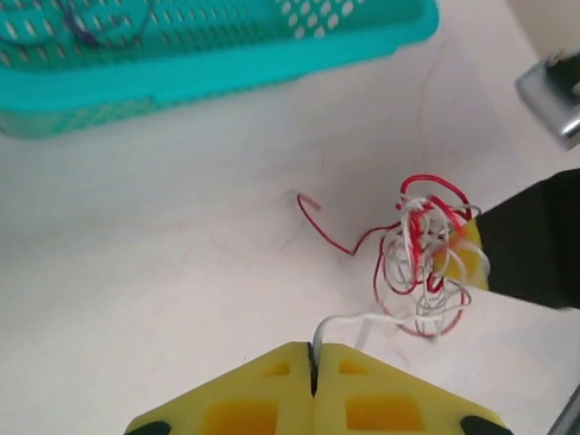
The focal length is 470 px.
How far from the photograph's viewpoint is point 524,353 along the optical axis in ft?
1.221

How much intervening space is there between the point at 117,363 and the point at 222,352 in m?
0.053

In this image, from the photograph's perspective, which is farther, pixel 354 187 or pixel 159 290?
pixel 354 187

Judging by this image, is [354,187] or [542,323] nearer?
[354,187]

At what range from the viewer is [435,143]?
0.401 meters

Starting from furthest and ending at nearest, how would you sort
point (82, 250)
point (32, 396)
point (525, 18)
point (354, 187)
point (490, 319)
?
1. point (525, 18)
2. point (490, 319)
3. point (354, 187)
4. point (82, 250)
5. point (32, 396)

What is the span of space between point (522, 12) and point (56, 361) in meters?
0.695

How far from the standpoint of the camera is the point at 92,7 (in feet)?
0.880

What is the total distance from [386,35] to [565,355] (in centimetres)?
32.9

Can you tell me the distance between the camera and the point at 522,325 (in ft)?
1.253

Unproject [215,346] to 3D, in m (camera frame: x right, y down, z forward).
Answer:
(-0.039, 0.067, 0.249)

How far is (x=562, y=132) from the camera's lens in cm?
22.0

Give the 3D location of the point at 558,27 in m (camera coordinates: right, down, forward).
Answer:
(0.363, -0.256, 0.602)

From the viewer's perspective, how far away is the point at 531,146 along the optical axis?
19.13 inches

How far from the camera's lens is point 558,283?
205 mm

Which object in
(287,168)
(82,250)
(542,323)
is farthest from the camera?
(542,323)

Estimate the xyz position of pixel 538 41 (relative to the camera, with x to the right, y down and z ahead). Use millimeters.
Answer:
(348, -247, 625)

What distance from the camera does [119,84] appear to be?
0.152 meters

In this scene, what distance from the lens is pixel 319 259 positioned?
30.0 centimetres

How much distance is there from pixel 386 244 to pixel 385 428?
26.3 cm

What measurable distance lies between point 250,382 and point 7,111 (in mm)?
112

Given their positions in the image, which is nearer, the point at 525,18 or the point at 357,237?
the point at 357,237

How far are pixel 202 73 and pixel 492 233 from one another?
153 millimetres
